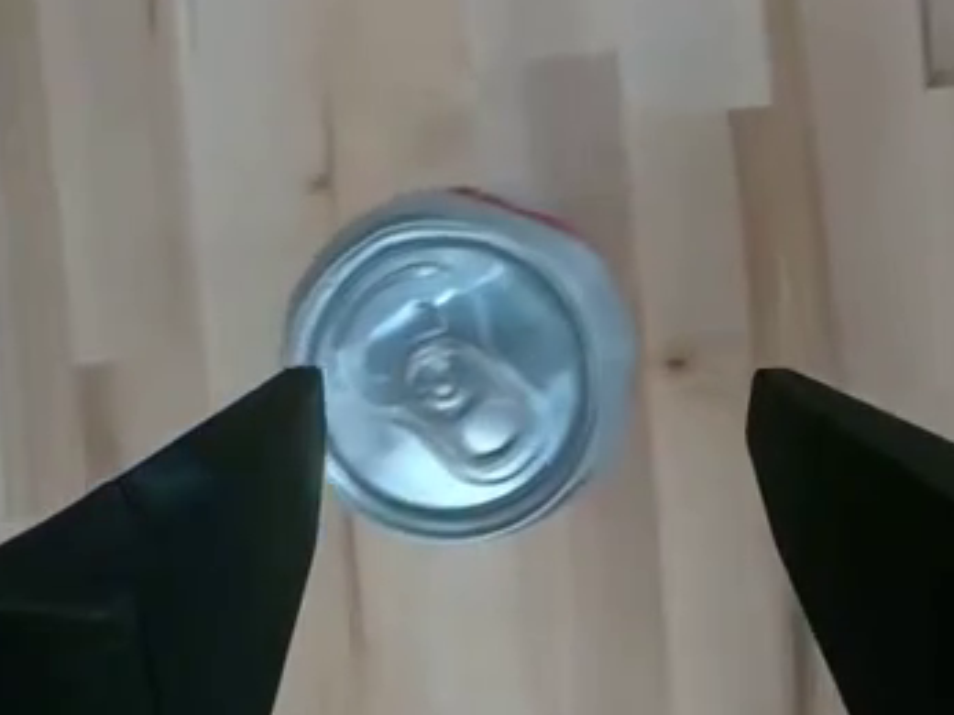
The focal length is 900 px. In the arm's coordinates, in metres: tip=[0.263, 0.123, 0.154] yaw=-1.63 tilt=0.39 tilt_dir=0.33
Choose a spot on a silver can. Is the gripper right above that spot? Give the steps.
Silver can: at (460, 325)
Where the gripper would land: (576, 373)
Gap right in the image: about -0.019 m
Gap up in the image: about 0.008 m
Image right, in the arm's axes = (cos(yaw), sin(yaw)) = (cos(-1.63), sin(-1.63)) = (-0.059, -0.998)
Image up, in the arm's axes = (-sin(yaw), cos(yaw)) = (0.998, -0.059)
Move = gap right * image right + gap up * image up = -0.019 * (-0.059, -0.998) + 0.008 * (0.998, -0.059) = (0.009, 0.018) m
Goal = tip + move = (0.263, 0.123) + (0.009, 0.018) = (0.272, 0.141) m
Length of the move = sqrt(0.009^2 + 0.018^2) = 0.02012 m
Lined up (within 0.02 m)? 0.02012 >= 0.02, so no
